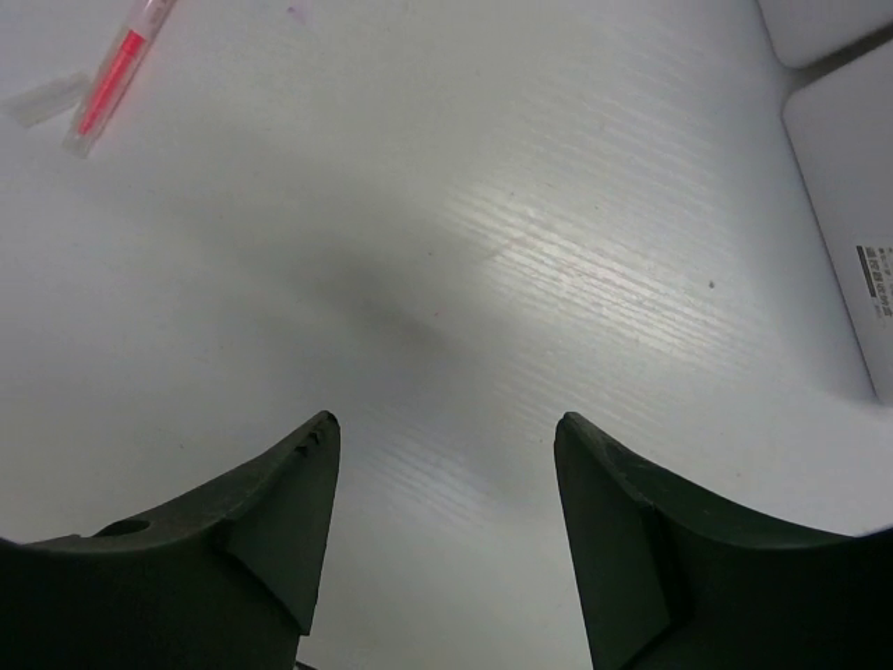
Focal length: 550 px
The arm's lateral step to align the jaws with the pen near (x=144, y=24) is 118 millimeters left.
The forward distance from the fingertips along the gripper's pointing direction to the pen near (x=144, y=24) is 153 millimeters.
